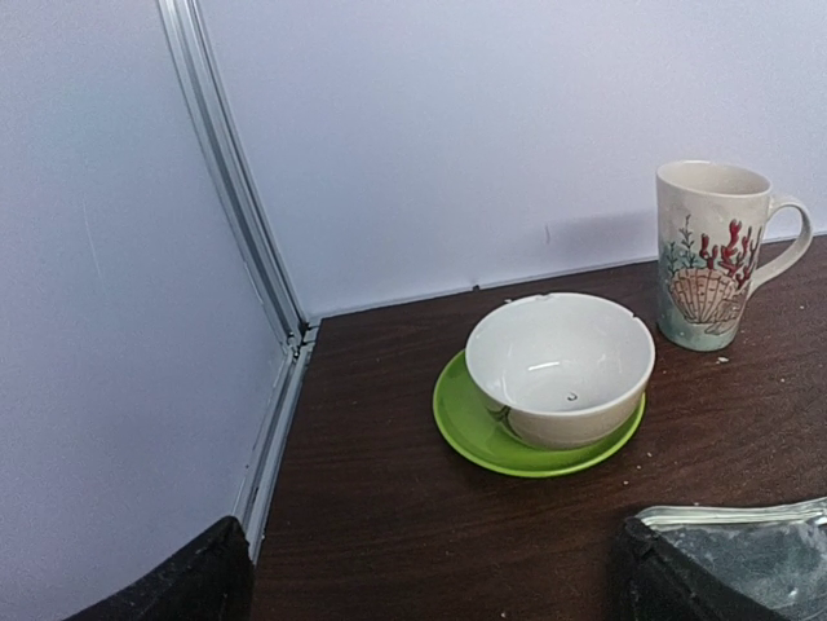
Q1. Which image direction, right or left, takes a centred tool away from the shell-patterned mug?
A1. left

Q2. As a diptych made by cutting this image in two, which panel shows the white bowl @ (561, 362), left or right?
A2. right

Q3. Suppose the arm on whichever side of the frame is closer handles the shell-patterned mug. Is that the left-side arm?
A3. no

